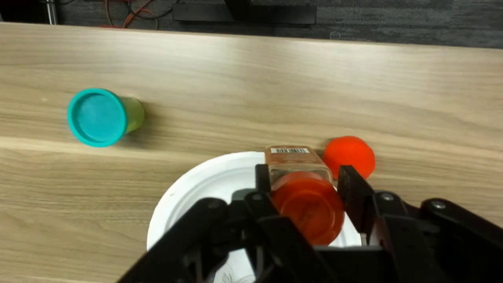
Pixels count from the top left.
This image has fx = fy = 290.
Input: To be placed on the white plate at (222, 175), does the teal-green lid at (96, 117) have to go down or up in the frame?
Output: Down.
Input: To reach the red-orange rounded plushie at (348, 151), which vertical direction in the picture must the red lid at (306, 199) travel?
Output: Up.
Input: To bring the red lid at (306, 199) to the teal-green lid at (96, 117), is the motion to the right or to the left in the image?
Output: Left.
